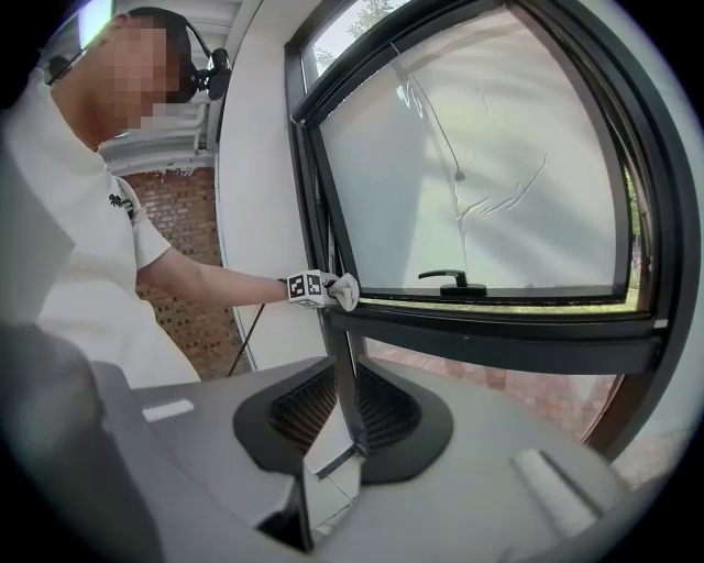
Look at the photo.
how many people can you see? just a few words just one person
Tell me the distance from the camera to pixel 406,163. 37.1 cm
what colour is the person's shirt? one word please white
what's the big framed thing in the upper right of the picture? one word window
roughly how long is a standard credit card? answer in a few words about 8.6 cm
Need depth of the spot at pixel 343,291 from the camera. 46.2 cm
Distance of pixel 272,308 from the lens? 48.6 cm
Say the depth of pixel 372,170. 44.7 cm
